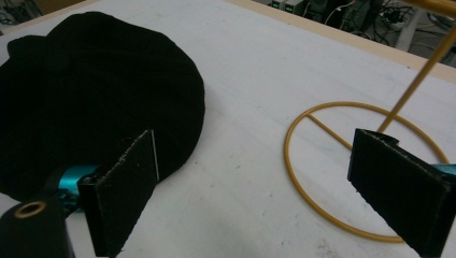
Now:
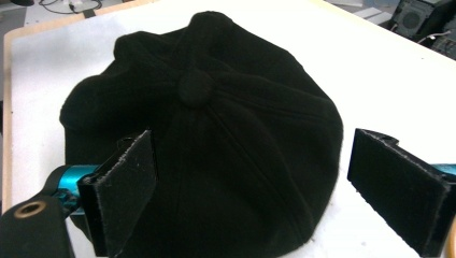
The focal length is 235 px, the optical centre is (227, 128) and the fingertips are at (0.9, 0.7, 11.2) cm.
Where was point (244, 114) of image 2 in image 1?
[103, 75]
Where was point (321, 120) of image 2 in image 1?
[177, 74]
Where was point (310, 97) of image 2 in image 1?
[165, 60]
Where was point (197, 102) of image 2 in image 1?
[60, 70]
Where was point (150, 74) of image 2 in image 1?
[24, 58]
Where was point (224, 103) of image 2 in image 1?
[85, 70]
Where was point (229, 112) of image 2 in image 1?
[90, 75]
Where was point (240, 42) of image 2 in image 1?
[120, 31]
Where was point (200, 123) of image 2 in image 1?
[70, 85]
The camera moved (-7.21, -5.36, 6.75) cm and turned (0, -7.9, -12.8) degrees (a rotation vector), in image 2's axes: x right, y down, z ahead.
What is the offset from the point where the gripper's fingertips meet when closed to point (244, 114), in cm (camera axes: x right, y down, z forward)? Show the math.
In image 1: (103, 75)
Lens distortion: small
With the camera's turn undone = (103, 75) rotated by (0, 7.9, 12.8) degrees = (155, 57)
Shift in x = 155 - 244 = -89 px
Pixels from centre = 155 - 227 = -72 px
Depth = (focal length * move right - pixels from centre * move ahead) / shift = (235 * (-7.21) - (-72) * 6.75) / (-89) = (-1694.35 - (-486)) / (-89) = -1208.35 / (-89) = 13.6 cm
Right of the camera = (x - centre x) * depth / focal length = (244 - 227) * 13.6 / 235 = 1.0 cm
Down from the camera = (y - centre y) * depth / focal length = (114 - 128) * 13.6 / 235 = -0.8 cm
Offset = (right, down, depth) - fingertips = (1.0, -0.8, 13.6) - (0.9, 0.7, 11.2) = (0.1, -1.5, 2.4) cm
Between the fingers? no
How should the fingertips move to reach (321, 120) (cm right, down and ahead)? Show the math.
In image 1: (177, 74)
Lens distortion: small
With the camera's turn undone = (177, 74) rotated by (0, 7.9, 12.8) degrees = (223, 69)
Shift in x = 223 - 321 = -98 px
Pixels from centre = 223 - 227 = -4 px
Depth = (focal length * move right - pixels from centre * move ahead) / shift = (235 * (-7.21) - (-4) * 6.75) / (-98) = (-1694.35 - (-27)) / (-98) = -1667.35 / (-98) = 17.0 cm
Right of the camera = (x - centre x) * depth / focal length = (321 - 227) * 17.0 / 235 = 6.8 cm
Down from the camera = (y - centre y) * depth / focal length = (120 - 128) * 17.0 / 235 = -0.6 cm
Offset = (right, down, depth) - fingertips = (6.8, -0.6, 17.0) - (0.9, 0.7, 11.2) = (5.9, -1.3, 5.8) cm
Between the fingers? no
